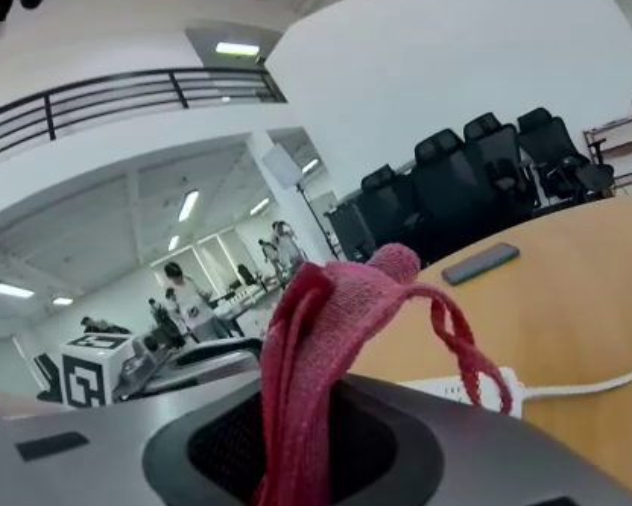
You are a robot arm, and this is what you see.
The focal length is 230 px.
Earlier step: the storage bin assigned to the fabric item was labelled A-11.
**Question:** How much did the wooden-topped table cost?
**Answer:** Can't tell from the photo.

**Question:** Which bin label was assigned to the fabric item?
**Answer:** A-11

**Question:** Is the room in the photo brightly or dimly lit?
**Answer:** The room is brightly lit, with ceiling lights switched on.

**Question:** Which is closer to the camera if you compare pixel x=199, y=164 and pixel x=398, y=75?
**Answer:** pixel x=398, y=75

**Question:** What's the depth of the cloth seen at x=303, y=373 in this frame? In feet, please. Digits only.
**Answer:** 0.3

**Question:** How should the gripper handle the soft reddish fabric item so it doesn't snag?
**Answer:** Hold it gently but firmly, and keep its loose cord clear of the white cable and other objects.

**Question:** please estimate depth for pixel x=482, y=116
In feet, please. Digits only.
**Answer:** 5.0

